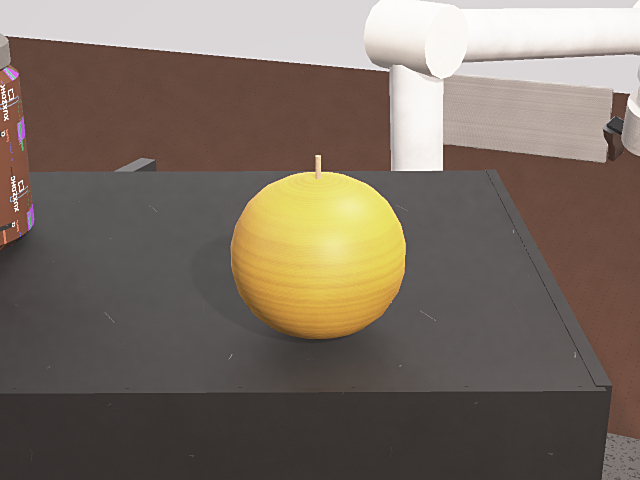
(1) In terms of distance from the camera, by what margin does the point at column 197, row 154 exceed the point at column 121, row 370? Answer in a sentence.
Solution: Relative to the point at column 121, row 370, the point at column 197, row 154 is further back by 365.6 cm.
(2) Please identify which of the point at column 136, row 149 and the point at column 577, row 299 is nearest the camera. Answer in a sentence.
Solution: Comparing the point at column 136, row 149 with the point at column 577, row 299, the nearer to the camera is the point at column 577, row 299.
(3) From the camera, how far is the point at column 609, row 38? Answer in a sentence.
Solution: From where the picture was taken, the point at column 609, row 38 is about 107.6 cm away.
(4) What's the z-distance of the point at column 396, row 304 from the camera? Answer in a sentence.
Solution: Seen from the camera, the point at column 396, row 304 lies at a depth of 51.0 cm.
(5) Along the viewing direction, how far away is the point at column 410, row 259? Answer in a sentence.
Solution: Seen from the camera, the point at column 410, row 259 lies at a depth of 56.3 cm.
